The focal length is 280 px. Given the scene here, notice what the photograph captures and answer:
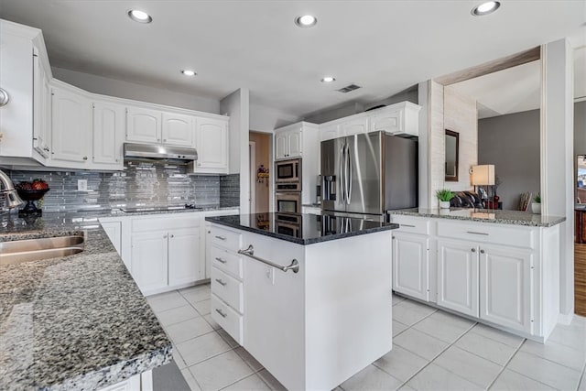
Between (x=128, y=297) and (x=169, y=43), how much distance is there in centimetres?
252

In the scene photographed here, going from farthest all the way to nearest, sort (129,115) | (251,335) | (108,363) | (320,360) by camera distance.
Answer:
(129,115) → (251,335) → (320,360) → (108,363)

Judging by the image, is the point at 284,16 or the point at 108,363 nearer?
the point at 108,363

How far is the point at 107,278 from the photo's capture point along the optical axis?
2.95 feet

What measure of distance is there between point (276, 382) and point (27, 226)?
197cm

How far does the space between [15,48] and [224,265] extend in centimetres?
197

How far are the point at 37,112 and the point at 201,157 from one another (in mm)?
1851

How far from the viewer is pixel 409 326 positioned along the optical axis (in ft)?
7.83

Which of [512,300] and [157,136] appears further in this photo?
[157,136]

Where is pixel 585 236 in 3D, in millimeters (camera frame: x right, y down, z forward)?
(2955, 416, 2850)

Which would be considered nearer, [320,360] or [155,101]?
[320,360]

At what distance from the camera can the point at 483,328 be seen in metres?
2.35

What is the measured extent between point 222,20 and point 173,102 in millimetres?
1902

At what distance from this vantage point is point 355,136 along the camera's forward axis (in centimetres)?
345

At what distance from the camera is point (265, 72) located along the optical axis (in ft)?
10.5

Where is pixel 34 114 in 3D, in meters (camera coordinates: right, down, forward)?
(-1.74, -0.55, 1.90)

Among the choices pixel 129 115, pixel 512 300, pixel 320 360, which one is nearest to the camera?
pixel 320 360

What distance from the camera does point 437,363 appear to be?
1.88 metres

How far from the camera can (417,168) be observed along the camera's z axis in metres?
3.56

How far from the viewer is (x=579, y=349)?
202 centimetres

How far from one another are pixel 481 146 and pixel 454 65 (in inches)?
174

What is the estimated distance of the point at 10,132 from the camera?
1.79m

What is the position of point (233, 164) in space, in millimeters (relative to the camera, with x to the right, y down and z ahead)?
(-823, -427, 3873)
